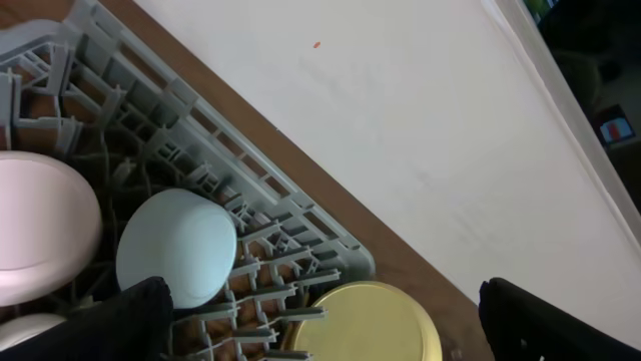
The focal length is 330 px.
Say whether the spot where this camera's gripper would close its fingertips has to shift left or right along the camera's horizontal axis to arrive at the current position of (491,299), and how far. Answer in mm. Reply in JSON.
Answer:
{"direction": "right", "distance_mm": 47}

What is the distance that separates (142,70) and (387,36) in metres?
0.294

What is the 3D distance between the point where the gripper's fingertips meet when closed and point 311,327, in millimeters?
350

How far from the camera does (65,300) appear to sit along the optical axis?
0.293 m

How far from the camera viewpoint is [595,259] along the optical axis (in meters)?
0.608

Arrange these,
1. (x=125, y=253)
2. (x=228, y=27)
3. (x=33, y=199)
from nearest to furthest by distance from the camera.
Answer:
(x=33, y=199) → (x=125, y=253) → (x=228, y=27)

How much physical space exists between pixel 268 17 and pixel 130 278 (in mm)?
352

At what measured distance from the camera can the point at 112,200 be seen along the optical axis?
341 mm

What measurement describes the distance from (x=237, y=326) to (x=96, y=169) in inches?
9.48

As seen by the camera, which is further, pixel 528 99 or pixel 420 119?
pixel 420 119

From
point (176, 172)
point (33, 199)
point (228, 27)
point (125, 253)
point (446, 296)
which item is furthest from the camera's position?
point (446, 296)

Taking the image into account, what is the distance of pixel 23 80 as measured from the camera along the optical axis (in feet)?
1.069

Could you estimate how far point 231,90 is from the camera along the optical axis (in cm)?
52.9

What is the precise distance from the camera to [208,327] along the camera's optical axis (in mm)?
375

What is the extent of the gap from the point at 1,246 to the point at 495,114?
0.534 m

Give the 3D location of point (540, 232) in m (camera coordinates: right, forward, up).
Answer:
(0.401, 0.595, -0.094)

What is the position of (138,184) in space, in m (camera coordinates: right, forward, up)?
(-0.208, 0.365, -0.003)

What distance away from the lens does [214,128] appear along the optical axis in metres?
0.382

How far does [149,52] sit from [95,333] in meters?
0.346

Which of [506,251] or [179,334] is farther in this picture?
[506,251]

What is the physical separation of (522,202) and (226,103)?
52.0cm

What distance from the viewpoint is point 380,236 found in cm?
66.9

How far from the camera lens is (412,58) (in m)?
0.426

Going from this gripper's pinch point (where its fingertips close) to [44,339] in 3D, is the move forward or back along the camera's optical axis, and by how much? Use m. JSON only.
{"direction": "back", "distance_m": 0.034}

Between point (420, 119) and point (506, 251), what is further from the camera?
point (506, 251)

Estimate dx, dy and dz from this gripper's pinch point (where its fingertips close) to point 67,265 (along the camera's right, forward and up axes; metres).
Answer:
(-0.193, 0.149, -0.030)

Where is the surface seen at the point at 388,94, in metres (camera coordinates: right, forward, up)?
(0.095, 0.472, 0.125)
